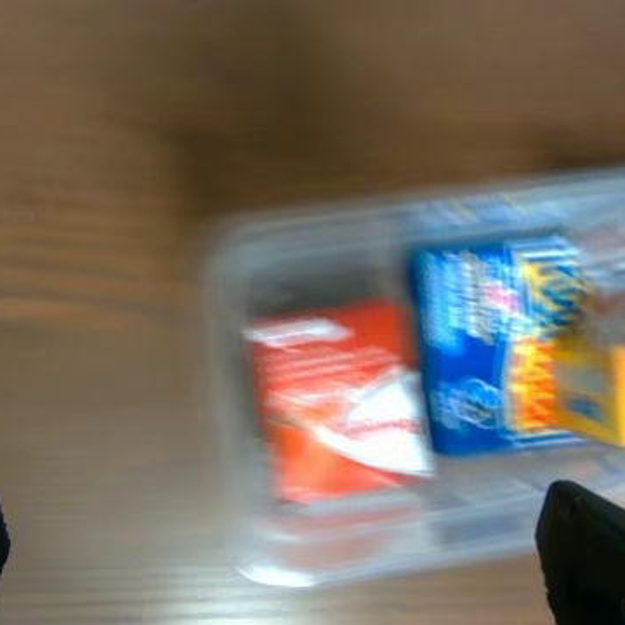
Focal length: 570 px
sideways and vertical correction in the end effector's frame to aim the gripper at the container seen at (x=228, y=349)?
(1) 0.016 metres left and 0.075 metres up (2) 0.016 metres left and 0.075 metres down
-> 2
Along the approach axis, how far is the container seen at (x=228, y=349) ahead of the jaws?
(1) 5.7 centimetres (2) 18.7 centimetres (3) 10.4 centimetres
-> 2
